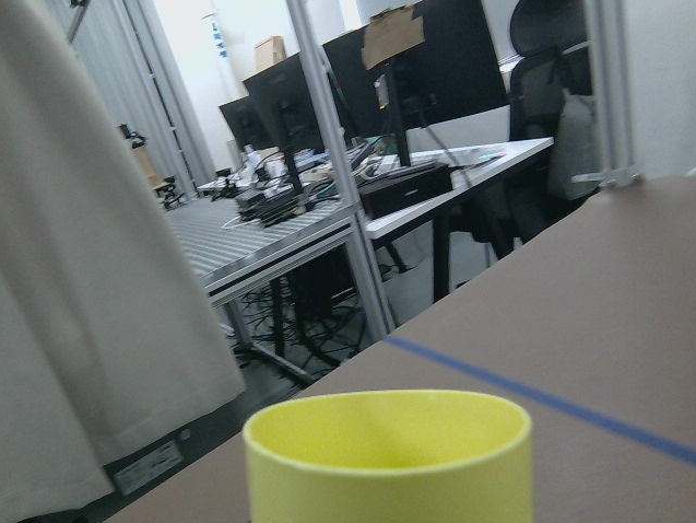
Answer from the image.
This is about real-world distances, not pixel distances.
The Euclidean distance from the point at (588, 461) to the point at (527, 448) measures twenty-one centimetres.
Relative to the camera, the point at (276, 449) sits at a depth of fifteen centimetres.
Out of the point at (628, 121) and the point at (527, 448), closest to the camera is the point at (527, 448).
